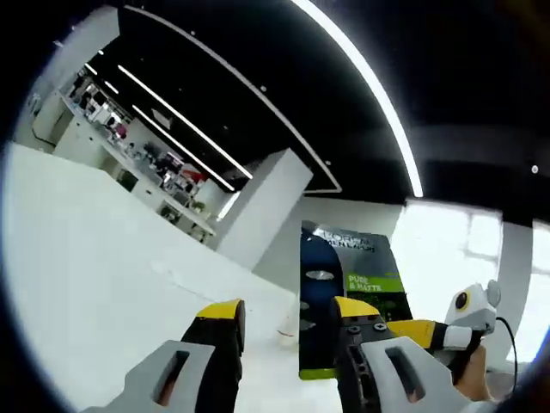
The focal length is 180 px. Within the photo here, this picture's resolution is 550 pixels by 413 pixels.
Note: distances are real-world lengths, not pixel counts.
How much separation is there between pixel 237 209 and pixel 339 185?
71.22 inches

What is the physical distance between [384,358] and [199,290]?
1.149 ft

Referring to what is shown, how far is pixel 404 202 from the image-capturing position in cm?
243.9

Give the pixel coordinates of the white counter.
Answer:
[103, 274]

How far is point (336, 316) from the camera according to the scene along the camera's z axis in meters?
0.089

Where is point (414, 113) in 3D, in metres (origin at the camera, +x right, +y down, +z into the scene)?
(1.398, -1.107, 1.330)

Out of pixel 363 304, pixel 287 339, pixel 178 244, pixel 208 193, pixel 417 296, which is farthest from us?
pixel 208 193

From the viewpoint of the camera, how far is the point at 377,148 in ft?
6.762

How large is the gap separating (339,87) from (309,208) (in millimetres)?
2493

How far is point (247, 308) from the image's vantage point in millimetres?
381

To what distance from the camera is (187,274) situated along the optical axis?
0.344m

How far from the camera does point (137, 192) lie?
154.9 cm

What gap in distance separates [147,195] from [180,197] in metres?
1.699

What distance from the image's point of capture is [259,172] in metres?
3.161

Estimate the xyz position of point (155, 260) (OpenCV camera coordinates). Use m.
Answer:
(-0.253, 0.085, 0.286)

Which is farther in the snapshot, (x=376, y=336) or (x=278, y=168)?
(x=278, y=168)

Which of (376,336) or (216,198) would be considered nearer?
(376,336)

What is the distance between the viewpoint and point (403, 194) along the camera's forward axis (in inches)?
94.64
